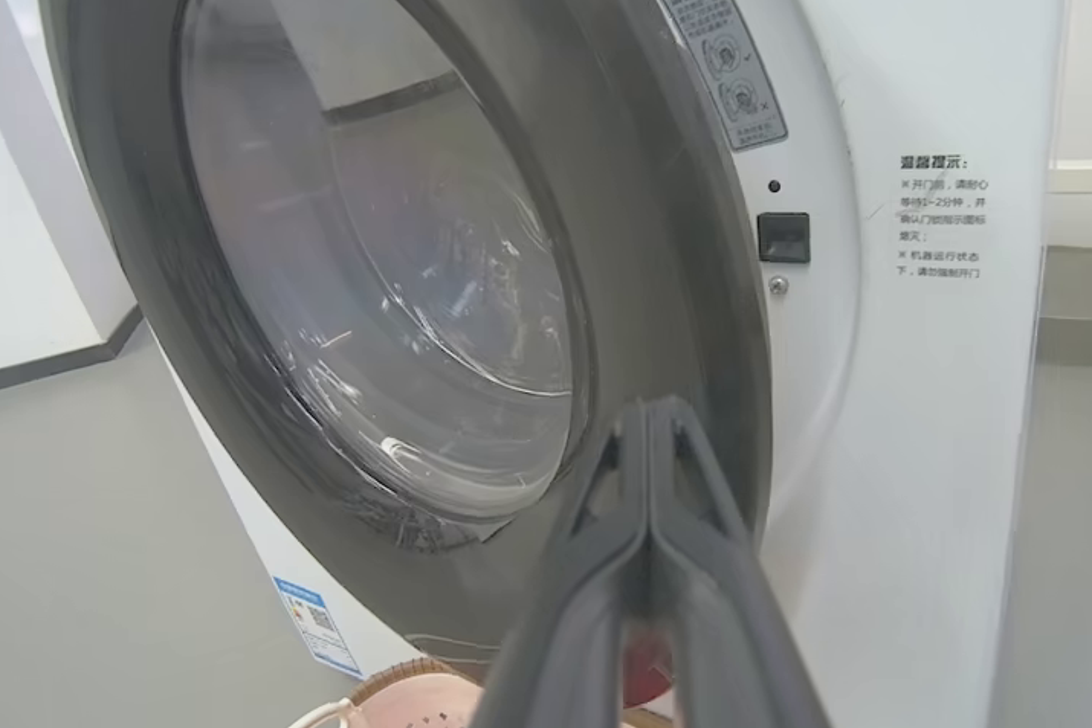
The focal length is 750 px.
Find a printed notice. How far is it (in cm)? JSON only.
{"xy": [938, 190], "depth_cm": 27.0}
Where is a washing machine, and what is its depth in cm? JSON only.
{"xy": [552, 34], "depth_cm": 19.5}
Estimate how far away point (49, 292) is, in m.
1.62
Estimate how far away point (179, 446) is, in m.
1.28
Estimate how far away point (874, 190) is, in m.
0.28
